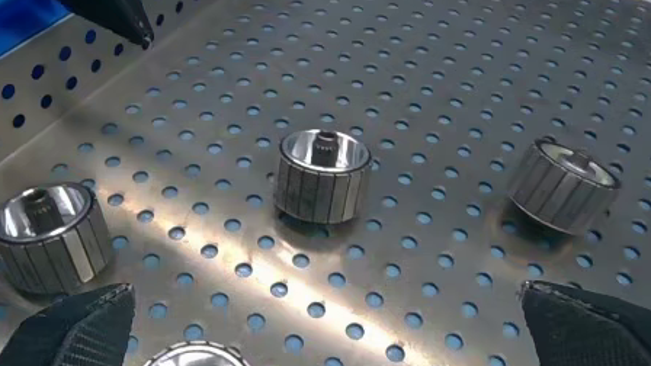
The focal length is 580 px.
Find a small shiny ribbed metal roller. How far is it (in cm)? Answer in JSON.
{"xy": [48, 233], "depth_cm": 18.7}
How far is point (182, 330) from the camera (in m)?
0.205
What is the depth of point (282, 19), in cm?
34.0
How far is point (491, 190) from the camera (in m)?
0.262
